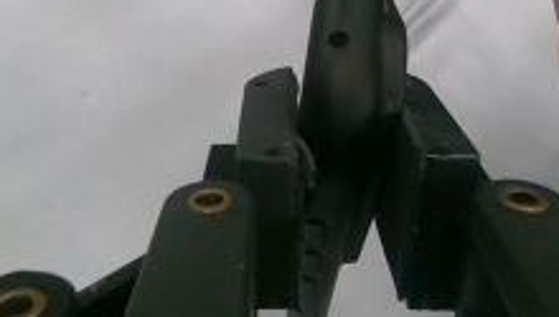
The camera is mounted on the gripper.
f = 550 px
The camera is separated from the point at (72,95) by 25.3 centimetres.
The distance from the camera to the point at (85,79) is 25.8 centimetres.
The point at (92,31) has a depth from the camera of 27.0 centimetres.
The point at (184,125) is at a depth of 27.0 centimetres.
